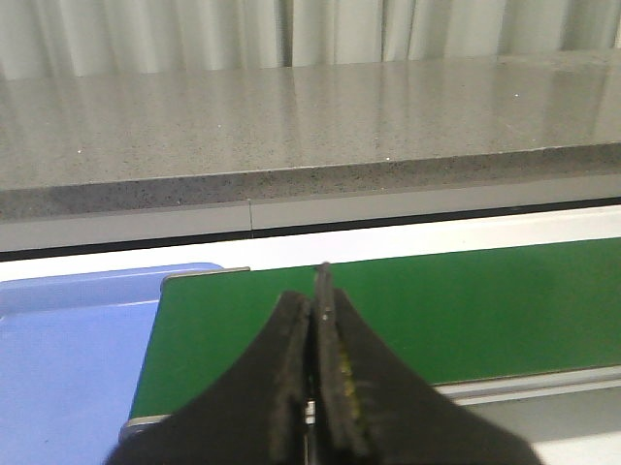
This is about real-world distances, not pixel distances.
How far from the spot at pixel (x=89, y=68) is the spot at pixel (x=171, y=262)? I'd say 0.704m.
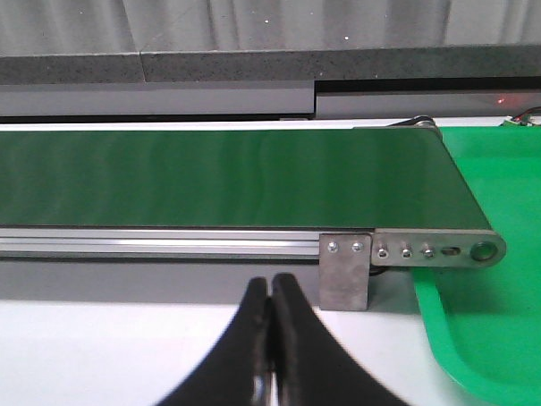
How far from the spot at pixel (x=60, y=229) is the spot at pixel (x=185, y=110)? I'd say 0.332m.
